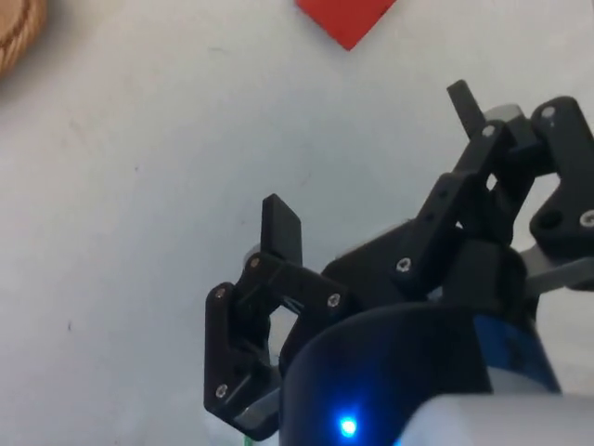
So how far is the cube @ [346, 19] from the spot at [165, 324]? 14.7 inches.
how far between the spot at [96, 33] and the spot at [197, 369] 15.1 inches.
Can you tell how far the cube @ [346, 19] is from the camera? 14.3 inches.
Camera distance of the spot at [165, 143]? 18.4 inches.
